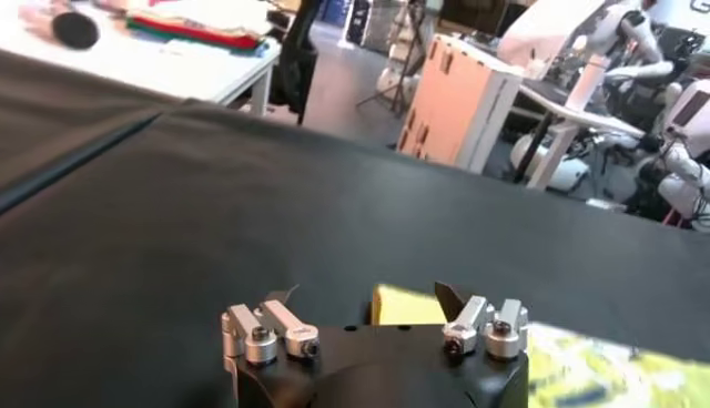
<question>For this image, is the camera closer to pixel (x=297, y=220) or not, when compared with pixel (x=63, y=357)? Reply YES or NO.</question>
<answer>NO</answer>
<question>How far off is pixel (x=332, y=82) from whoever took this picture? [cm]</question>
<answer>370.7cm</answer>
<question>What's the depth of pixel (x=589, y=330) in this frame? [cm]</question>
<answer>35.5cm</answer>
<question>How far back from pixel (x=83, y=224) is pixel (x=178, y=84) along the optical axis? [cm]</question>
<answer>30.2cm</answer>
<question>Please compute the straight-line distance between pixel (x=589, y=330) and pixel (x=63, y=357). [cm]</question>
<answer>42.9cm</answer>
